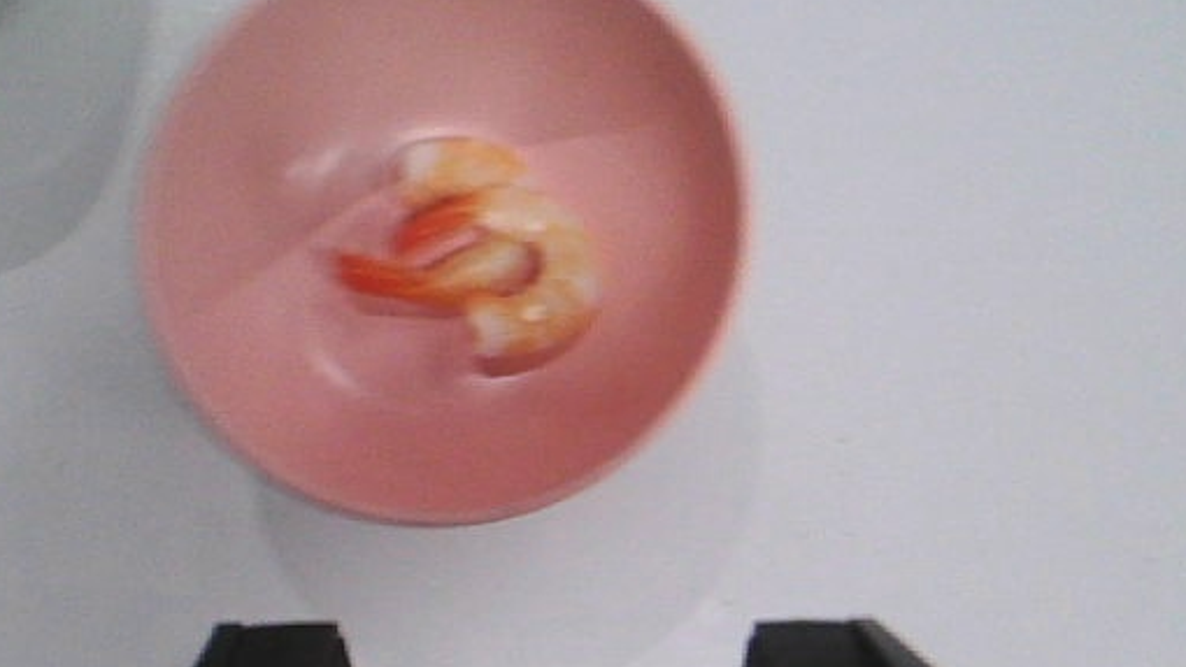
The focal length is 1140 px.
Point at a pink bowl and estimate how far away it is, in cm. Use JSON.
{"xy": [426, 31], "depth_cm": 28.5}
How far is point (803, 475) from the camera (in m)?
0.318
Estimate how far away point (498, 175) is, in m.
0.302
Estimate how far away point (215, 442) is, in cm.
30.9
